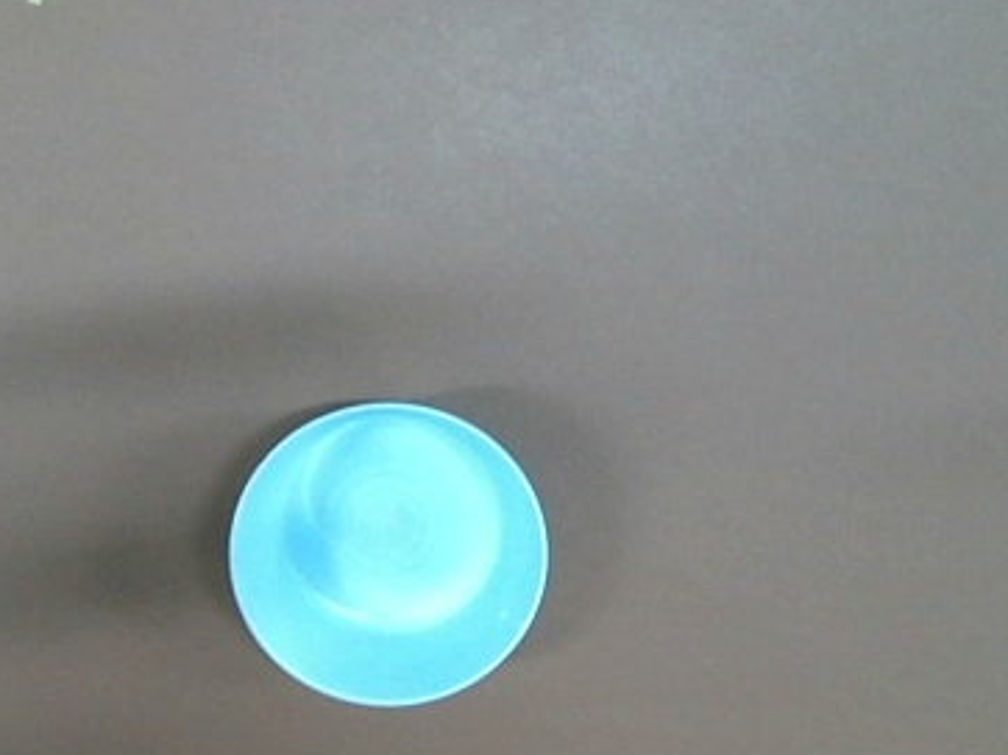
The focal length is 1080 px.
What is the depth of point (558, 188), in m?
0.42
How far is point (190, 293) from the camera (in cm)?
43.3
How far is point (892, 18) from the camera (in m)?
0.40
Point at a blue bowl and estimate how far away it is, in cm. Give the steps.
Position in the image: (388, 550)
Edges: (277, 443), (498, 664)
Size in pixels = sqrt((498 - 277)^2 + (664 - 443)^2) = 313 px
Real size: about 12.3 cm
Depth = focal length * real size / size in pixels = 1080 * 12.3 / 313 = 42.4 cm
